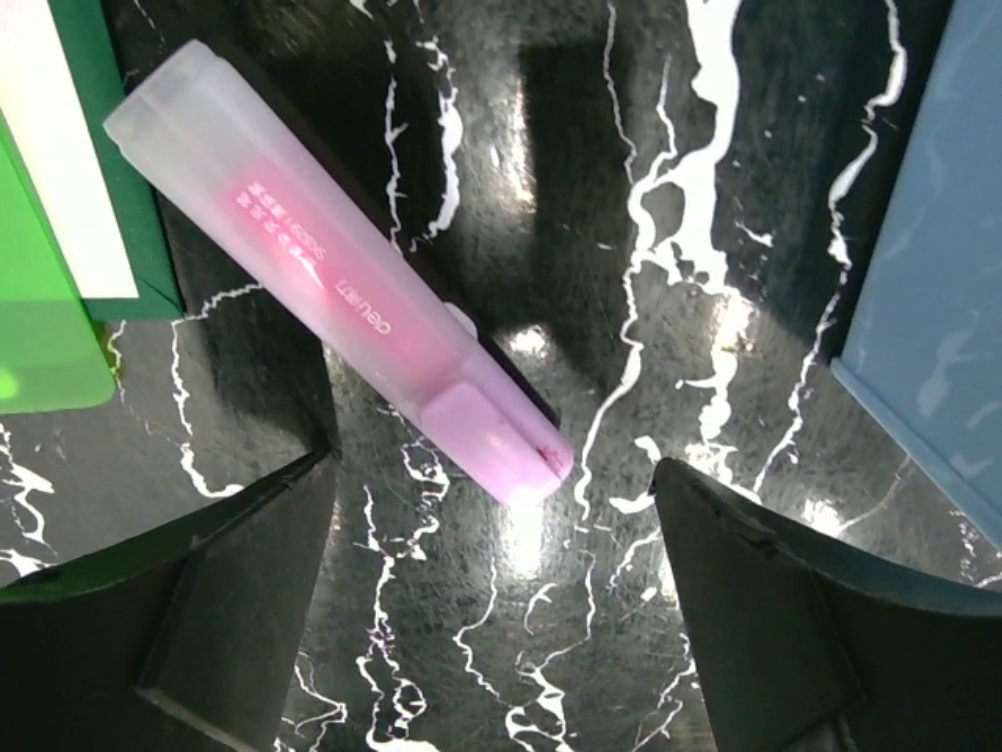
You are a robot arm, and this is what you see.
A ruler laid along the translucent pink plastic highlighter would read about 113 millimetres.
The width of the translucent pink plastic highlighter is 23 millimetres.
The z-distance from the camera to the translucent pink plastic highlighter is 115 millimetres.
